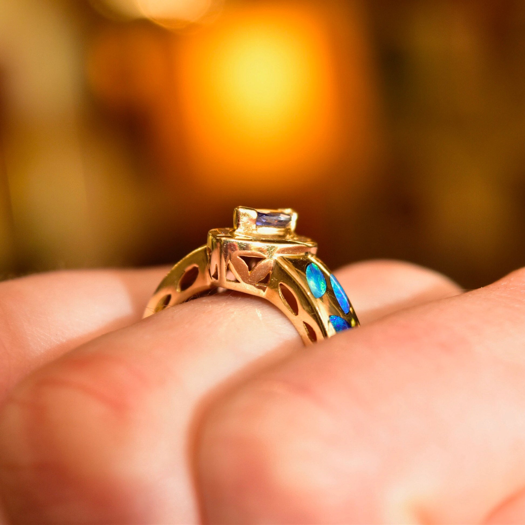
> is pixel (89, 397) nearer to camera compared to the marquise purple gemstone seen at (273, 219)
Return a boolean.
true
> How far off is pixel (419, 401) from the opal inlay segment seen at (316, 280) (cm)?
approx. 2.0cm
> What is the depth value of the gold ring seen at (263, 272) (cm)?
approx. 7.7cm
> Find the depth of pixel (457, 315). In cm, please.
approx. 6.8cm
